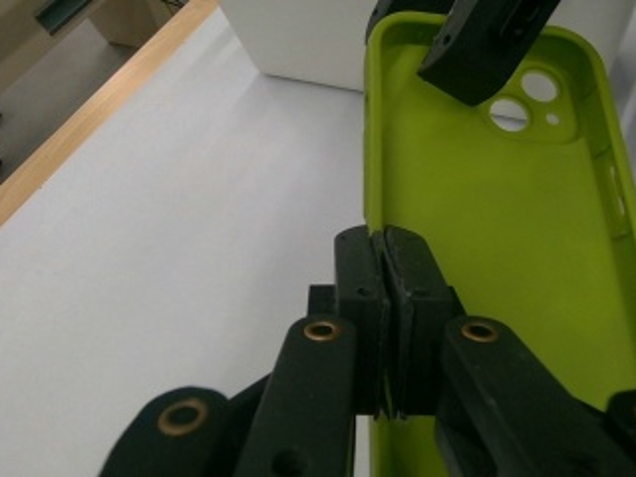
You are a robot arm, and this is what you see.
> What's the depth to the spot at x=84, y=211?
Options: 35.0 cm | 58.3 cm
35.0 cm
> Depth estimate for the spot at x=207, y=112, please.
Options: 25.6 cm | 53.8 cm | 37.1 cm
37.1 cm
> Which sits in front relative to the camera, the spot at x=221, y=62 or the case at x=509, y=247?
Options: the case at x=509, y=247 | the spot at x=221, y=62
the case at x=509, y=247
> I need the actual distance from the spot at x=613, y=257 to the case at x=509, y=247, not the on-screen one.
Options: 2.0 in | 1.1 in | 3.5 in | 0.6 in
1.1 in
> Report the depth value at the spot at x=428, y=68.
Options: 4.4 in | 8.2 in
4.4 in
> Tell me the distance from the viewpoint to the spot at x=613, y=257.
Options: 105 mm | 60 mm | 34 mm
105 mm
